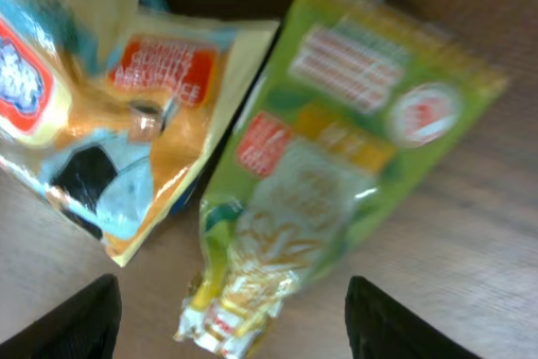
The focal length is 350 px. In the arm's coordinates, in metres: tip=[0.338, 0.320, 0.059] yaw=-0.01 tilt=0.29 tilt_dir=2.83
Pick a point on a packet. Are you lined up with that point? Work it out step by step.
Packet: pixel (87, 86)
Spot straight below the gripper: (245, 257)
Error right in the image ≈ -0.059 m
Error up in the image ≈ 0.051 m
Image right, in the arm's axes = (cos(yaw), sin(yaw)) = (cos(-0.01), sin(-0.01)) = (1.000, -0.010)
Image up, in the arm's axes = (-sin(yaw), cos(yaw)) = (0.010, 1.000)
Move = error right × image right + error up × image up = -0.059 × (1.000, -0.010) + 0.051 × (0.010, 1.000) = (-0.058, 0.052) m
Goal = tip + move = (0.338, 0.320) + (-0.058, 0.052) = (0.280, 0.372) m
Length of the move = √((-0.058)² + 0.052²) = 0.078 m
Lined up (within 0.02 m)? 0.078 ≥ 0.02, so no
